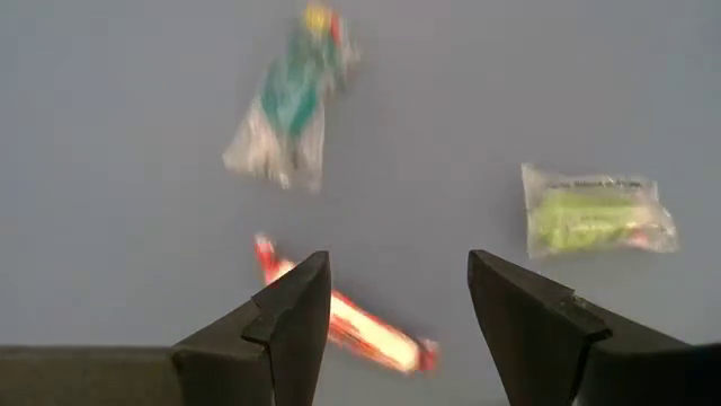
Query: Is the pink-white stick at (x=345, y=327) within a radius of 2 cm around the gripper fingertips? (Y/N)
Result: N.
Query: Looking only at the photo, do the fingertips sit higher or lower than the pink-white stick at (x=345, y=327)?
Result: Higher.
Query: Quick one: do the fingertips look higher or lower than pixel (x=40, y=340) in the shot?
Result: Higher.
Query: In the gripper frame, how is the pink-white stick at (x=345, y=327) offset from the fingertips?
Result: 1.7 cm left, 3.4 cm down, 1.7 cm forward.
